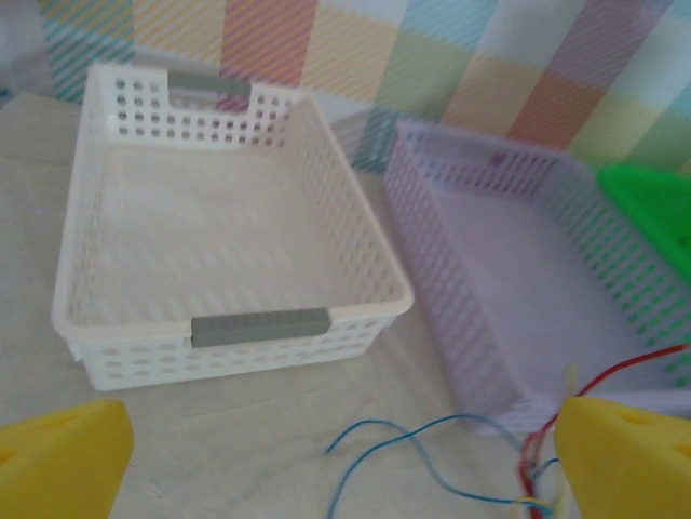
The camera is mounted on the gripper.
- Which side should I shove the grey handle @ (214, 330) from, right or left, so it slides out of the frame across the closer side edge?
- right
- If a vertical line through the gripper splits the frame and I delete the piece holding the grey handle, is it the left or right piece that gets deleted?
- left
